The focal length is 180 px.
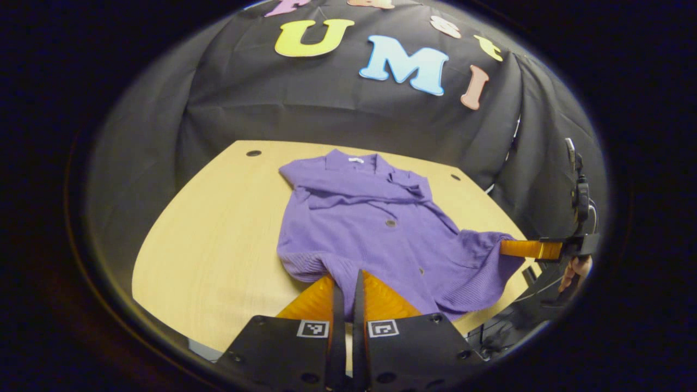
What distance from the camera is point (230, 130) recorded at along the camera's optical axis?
0.695 m

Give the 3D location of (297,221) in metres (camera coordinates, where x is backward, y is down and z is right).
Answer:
(-0.304, 0.045, -0.092)

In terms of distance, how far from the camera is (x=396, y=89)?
605mm

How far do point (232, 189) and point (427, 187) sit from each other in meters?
0.548

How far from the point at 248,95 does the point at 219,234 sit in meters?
0.765

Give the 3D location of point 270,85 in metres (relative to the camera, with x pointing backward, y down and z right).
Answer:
(-0.578, -0.599, -0.359)

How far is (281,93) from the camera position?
609mm

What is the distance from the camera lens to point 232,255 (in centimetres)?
24.0

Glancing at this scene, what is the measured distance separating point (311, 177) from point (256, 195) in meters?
0.147

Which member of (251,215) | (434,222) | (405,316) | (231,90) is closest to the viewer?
(405,316)

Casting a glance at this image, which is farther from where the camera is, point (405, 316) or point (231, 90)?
point (231, 90)

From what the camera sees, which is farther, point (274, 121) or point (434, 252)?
point (274, 121)

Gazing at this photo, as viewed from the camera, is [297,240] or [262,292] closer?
[262,292]

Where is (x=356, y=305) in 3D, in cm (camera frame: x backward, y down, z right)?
(-9.2, 7.6, 0.6)

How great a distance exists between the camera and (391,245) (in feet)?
1.024

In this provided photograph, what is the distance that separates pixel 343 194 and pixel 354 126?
1.624ft

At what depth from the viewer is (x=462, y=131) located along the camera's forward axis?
717 mm

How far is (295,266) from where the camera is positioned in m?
0.181

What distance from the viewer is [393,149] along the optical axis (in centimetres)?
80.0

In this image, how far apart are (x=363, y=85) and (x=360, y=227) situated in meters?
0.683

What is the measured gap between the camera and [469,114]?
648 millimetres

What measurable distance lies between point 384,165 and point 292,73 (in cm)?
63.3

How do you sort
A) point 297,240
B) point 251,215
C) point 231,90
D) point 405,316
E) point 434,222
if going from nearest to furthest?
point 405,316, point 297,240, point 251,215, point 434,222, point 231,90
